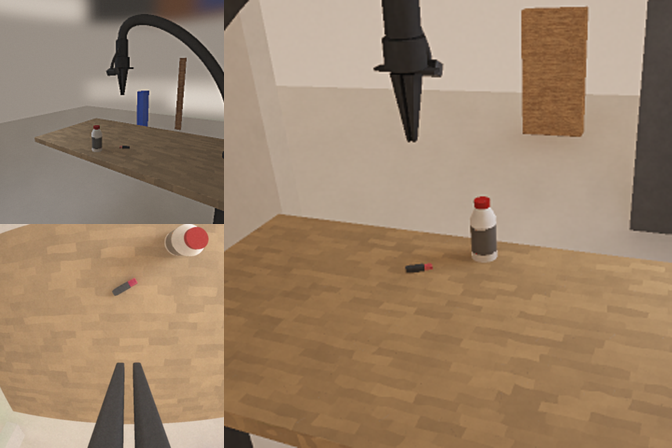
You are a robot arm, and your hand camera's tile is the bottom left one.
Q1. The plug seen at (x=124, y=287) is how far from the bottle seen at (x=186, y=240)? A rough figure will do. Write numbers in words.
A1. Sixteen centimetres

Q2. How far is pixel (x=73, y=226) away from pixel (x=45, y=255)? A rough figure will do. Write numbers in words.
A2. Eight centimetres

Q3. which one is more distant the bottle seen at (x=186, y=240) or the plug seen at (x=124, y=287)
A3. The plug

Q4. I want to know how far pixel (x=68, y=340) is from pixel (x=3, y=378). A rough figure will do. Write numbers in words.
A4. Twenty-nine centimetres

